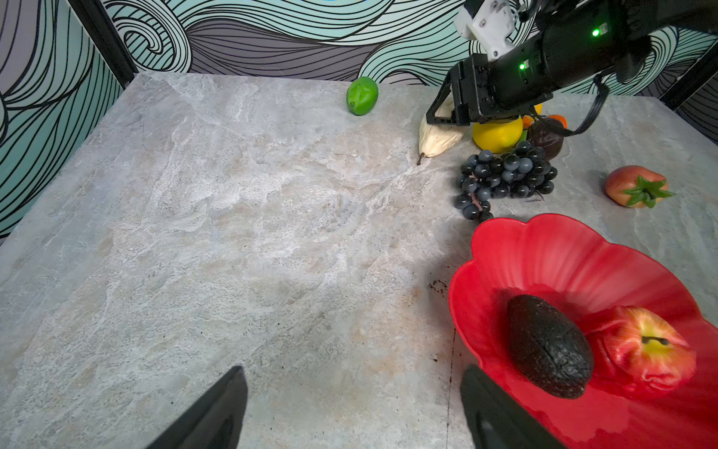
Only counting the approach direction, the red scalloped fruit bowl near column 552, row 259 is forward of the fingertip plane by 0.181 meters.
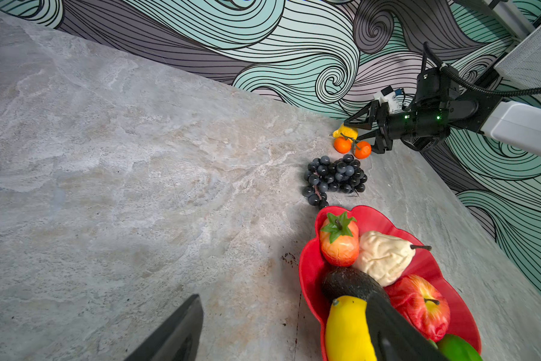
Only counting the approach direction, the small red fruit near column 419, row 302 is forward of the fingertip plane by 0.087 meters.
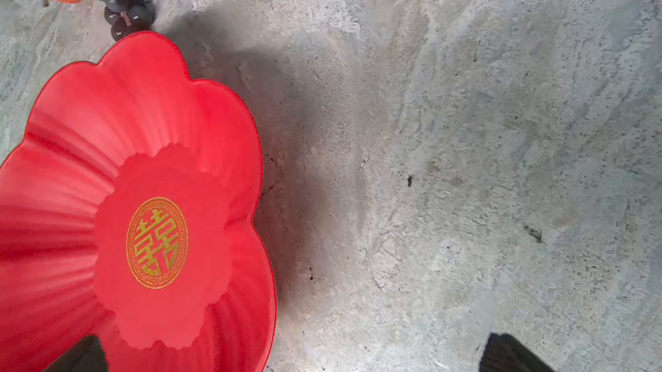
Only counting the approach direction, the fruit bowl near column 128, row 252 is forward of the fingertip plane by 0.156 meters.
